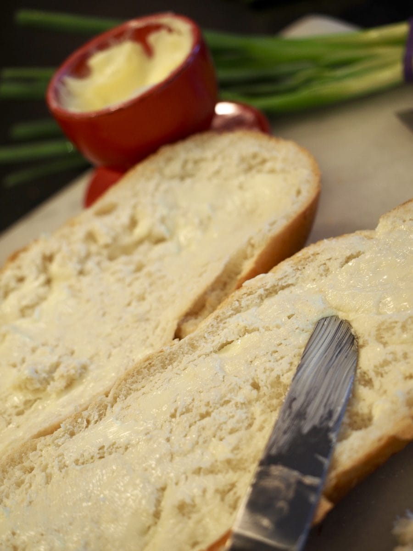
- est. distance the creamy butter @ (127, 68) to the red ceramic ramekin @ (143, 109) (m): 0.032
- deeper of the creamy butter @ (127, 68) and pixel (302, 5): pixel (302, 5)
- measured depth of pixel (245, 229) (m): 0.311
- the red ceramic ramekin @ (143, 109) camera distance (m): 0.343
